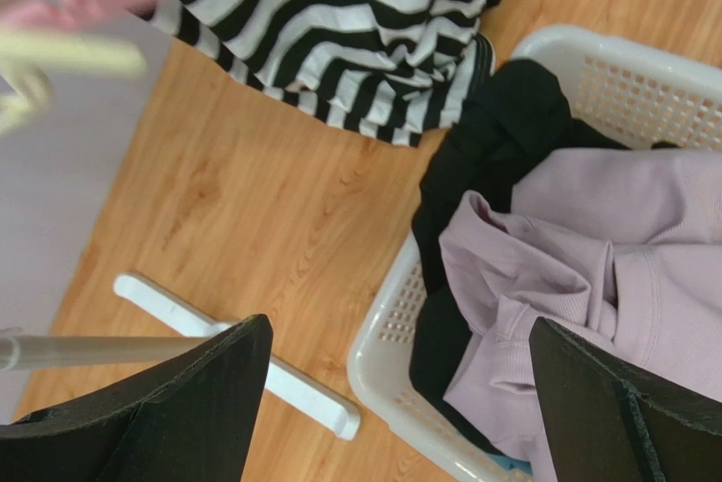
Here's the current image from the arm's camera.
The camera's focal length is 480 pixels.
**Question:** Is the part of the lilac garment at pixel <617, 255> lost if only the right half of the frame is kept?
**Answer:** no

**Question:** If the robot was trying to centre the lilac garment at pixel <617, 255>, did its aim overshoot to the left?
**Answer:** yes

